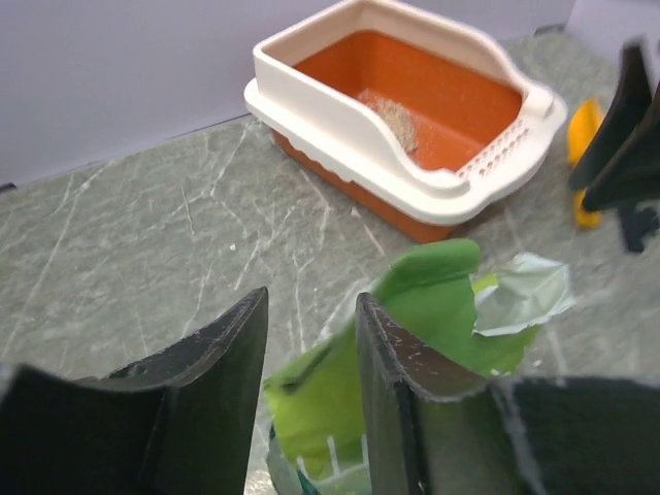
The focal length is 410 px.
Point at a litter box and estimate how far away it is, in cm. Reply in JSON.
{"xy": [390, 97], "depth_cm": 71.1}
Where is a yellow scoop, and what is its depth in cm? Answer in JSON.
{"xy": [585, 123], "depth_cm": 59.8}
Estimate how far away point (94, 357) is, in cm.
47.1
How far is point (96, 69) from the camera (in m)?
0.592
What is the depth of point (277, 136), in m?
0.633
